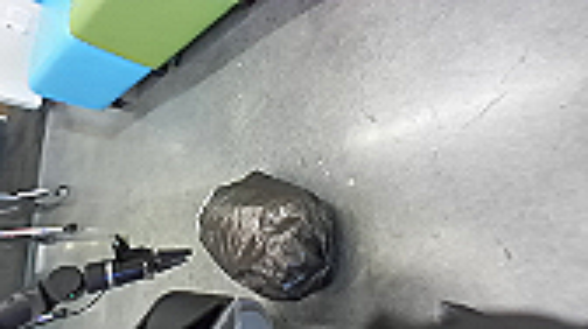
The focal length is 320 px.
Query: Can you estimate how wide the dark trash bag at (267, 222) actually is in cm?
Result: Looks like 35.1 cm.
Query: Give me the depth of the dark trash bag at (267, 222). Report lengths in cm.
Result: Looks like 69.6 cm.
